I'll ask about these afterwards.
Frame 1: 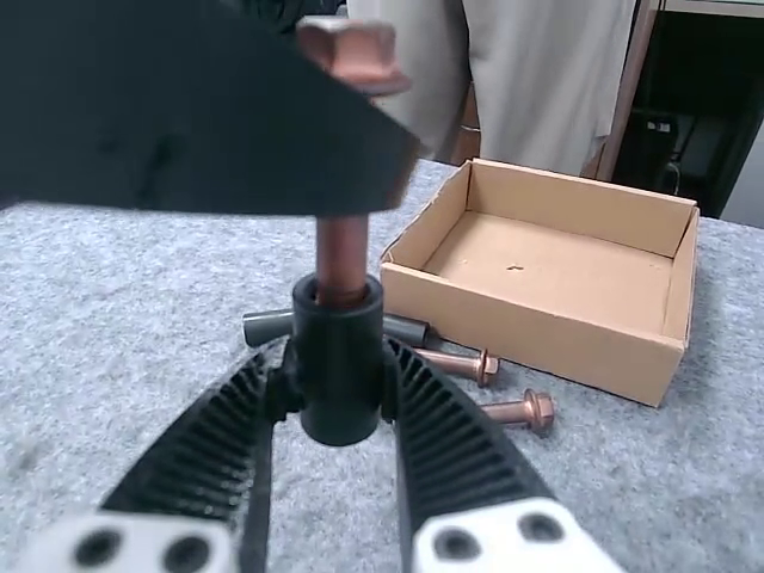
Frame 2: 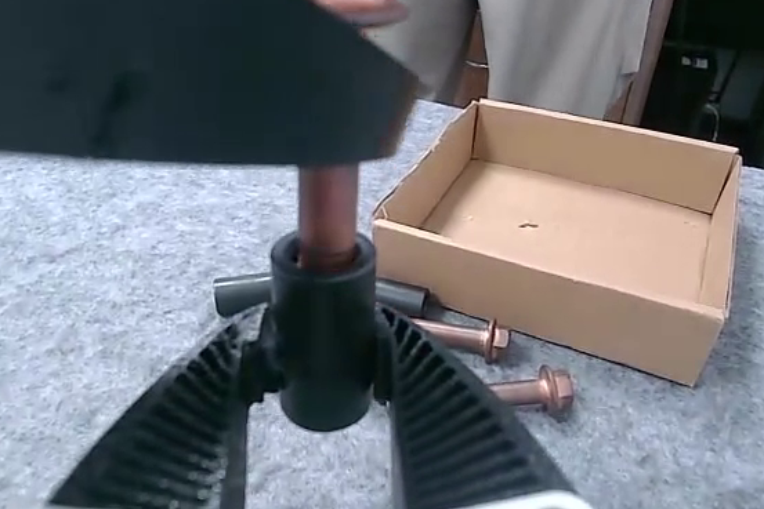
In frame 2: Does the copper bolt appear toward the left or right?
right
